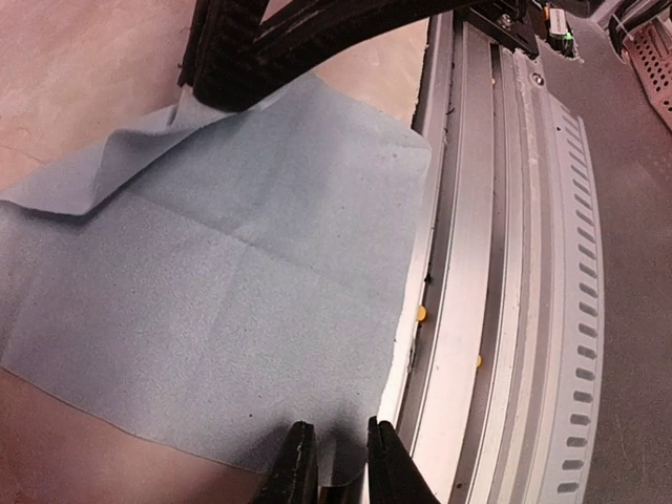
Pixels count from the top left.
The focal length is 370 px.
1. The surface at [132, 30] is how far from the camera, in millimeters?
113
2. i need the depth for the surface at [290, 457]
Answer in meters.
0.074
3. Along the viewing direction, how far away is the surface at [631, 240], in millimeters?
197
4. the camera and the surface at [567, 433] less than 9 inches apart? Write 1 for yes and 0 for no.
1
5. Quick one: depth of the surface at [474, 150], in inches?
6.2
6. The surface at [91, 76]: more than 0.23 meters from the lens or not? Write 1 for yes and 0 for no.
0
